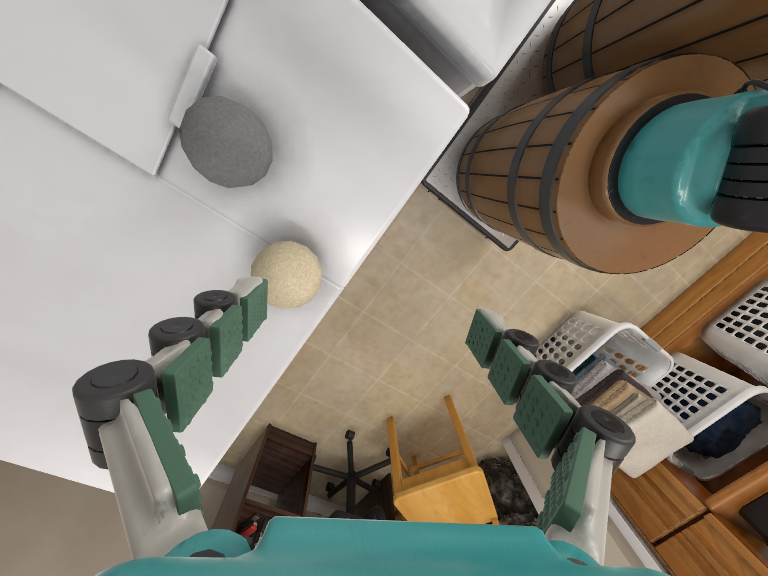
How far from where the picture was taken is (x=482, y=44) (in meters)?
0.259

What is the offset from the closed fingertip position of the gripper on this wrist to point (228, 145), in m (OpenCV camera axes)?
(-0.114, -0.124, 0.070)

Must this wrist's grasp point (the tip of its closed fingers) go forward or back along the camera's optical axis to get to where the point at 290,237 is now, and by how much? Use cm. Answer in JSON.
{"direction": "forward", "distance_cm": 16.6}

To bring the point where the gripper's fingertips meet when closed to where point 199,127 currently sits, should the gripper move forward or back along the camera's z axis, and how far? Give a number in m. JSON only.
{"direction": "forward", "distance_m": 0.063}

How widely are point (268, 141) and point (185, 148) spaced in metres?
0.063

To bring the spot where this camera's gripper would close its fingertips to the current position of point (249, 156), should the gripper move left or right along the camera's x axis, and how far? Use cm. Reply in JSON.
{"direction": "left", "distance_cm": 10.3}

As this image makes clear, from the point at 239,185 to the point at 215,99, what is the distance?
2.49 inches

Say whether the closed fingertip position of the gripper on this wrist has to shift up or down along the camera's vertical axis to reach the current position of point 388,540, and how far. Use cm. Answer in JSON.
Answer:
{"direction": "down", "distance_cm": 2.2}

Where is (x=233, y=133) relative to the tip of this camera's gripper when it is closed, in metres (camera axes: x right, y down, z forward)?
(-0.110, -0.133, 0.069)

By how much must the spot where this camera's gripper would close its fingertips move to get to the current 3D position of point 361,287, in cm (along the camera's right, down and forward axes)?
(-10.1, -1.7, 119.2)

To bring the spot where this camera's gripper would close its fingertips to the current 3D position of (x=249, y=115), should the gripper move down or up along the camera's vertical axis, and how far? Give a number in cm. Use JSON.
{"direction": "up", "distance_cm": 15.4}

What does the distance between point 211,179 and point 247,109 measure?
0.065m

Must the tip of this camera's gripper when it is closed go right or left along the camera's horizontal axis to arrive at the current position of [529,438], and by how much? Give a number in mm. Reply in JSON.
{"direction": "right", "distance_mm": 58}

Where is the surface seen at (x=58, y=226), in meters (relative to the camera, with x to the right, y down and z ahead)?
(-0.336, -0.063, 0.293)

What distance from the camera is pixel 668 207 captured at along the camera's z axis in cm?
39.6

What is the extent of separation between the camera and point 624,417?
41.65 inches

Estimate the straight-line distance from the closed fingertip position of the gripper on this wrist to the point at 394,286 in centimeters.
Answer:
120.4

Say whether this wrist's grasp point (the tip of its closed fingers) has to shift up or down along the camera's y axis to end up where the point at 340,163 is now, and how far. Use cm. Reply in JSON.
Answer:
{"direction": "up", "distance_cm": 14.1}

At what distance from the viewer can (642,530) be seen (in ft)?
3.795

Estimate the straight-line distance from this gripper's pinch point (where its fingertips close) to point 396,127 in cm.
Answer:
21.8
